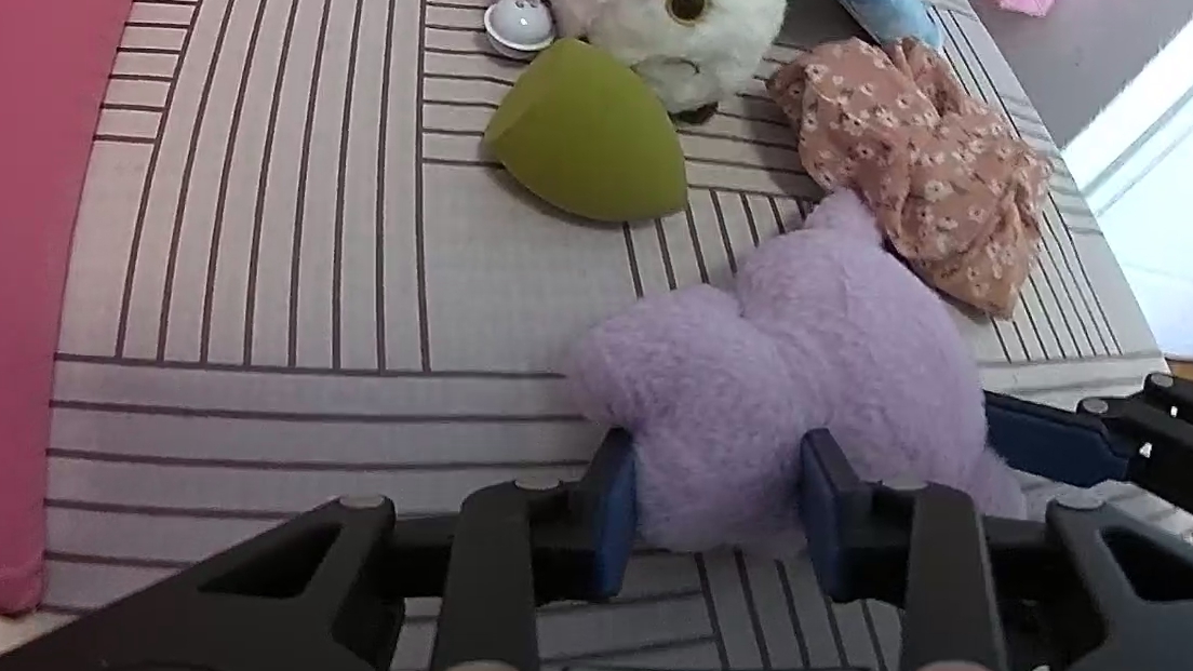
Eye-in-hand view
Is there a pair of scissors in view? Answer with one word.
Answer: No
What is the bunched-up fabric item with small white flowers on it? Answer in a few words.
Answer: a floral scrunchie
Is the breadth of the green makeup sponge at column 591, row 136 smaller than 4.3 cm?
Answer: No.
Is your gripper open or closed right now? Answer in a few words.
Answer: partly open, around a plush toy
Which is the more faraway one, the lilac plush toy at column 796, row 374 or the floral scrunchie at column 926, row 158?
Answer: Farther: the floral scrunchie
